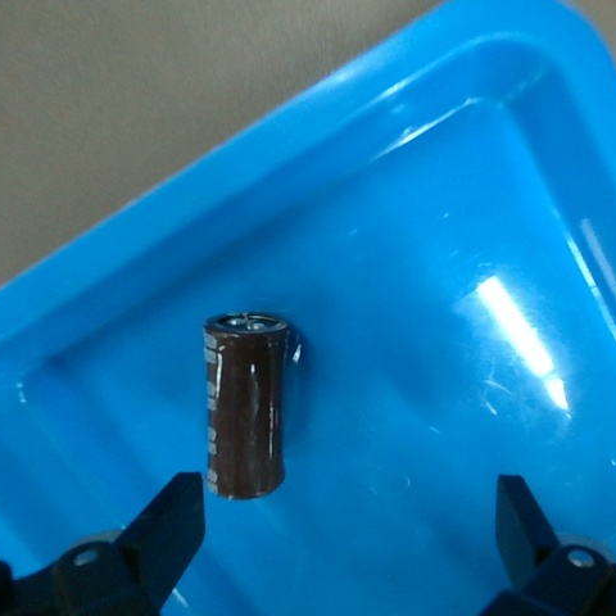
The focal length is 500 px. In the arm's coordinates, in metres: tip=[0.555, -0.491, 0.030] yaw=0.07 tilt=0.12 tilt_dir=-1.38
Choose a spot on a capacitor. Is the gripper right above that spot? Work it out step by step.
Capacitor: at (243, 407)
Going straight down, the gripper lands at: (354, 451)
Gap right in the image: about -0.035 m
Gap up in the image: about 0.032 m
Image right, in the arm's axes = (cos(yaw), sin(yaw)) = (cos(0.07), sin(0.07)) = (0.998, 0.070)
Image up, in the arm's axes = (-sin(yaw), cos(yaw)) = (-0.070, 0.998)
Move = gap right * image right + gap up * image up = -0.035 * (0.998, 0.070) + 0.032 * (-0.070, 0.998) = (-0.037, 0.029) m
Target = tip + move = (0.555, -0.491) + (-0.037, 0.029) = (0.518, -0.462) m
Distance to move = sqrt((-0.037)^2 + 0.029^2) = 0.047 m
Lined up (within 0.02 m)? 0.047 >= 0.02, so no
